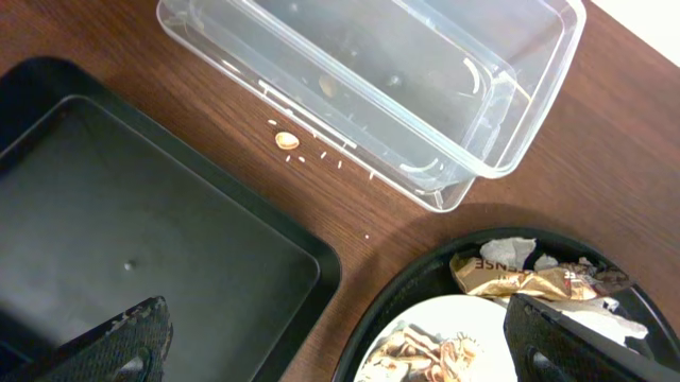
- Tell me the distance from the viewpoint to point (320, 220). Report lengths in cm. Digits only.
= 29.9
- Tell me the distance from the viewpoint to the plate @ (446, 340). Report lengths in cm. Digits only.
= 28.7
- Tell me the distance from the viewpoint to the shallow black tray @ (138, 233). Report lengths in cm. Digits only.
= 26.4
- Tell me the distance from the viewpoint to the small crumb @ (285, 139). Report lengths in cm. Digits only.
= 30.6
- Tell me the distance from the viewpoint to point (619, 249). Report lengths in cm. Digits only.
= 36.2
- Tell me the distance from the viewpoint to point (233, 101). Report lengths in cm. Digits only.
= 30.5
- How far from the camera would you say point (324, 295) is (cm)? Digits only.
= 27.6
